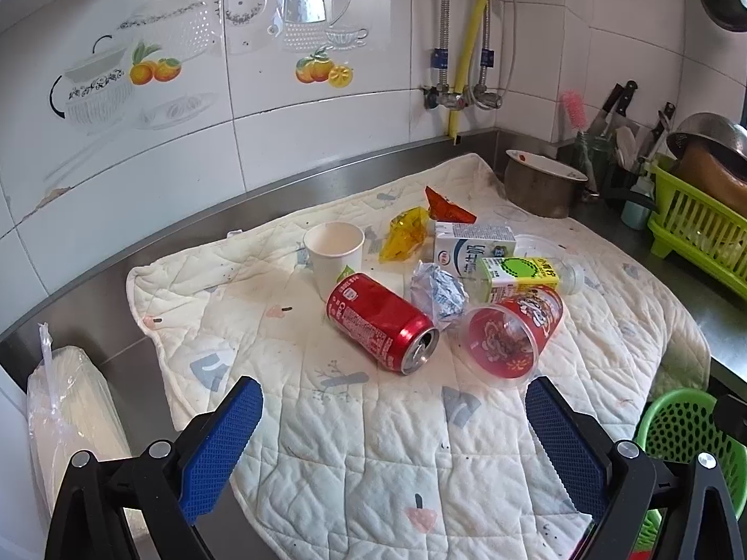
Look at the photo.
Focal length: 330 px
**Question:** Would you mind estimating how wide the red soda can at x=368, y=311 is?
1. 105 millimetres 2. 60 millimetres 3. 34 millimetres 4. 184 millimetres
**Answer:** 2

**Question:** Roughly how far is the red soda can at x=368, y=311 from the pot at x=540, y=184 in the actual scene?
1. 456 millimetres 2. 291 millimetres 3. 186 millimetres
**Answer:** 1

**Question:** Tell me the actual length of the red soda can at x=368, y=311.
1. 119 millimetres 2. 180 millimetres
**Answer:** 1

